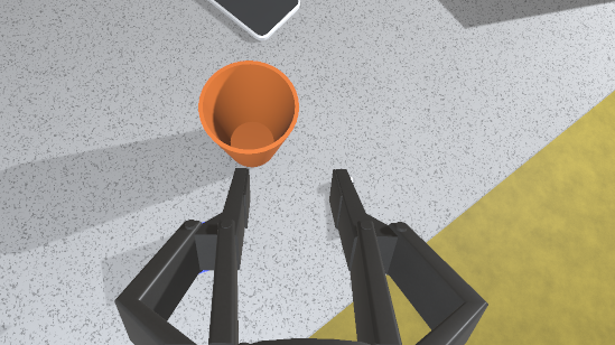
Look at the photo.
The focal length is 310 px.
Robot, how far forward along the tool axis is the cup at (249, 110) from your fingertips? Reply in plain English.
Ignoring sideways offset, the cup at (249, 110) is ahead of the fingertips along the gripper's axis by 12.9 cm.

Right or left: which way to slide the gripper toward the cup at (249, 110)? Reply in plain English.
Measured against the claw, the cup at (249, 110) lies left.

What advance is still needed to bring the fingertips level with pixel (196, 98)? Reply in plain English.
Along where the gripper points, the separation between its tips and pixel (196, 98) is 16.5 cm.

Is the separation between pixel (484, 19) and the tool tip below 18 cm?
No.

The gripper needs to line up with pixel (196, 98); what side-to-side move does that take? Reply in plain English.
With respect to the gripper tips, the lateral displacement of pixel (196, 98) is 9.2 cm left.

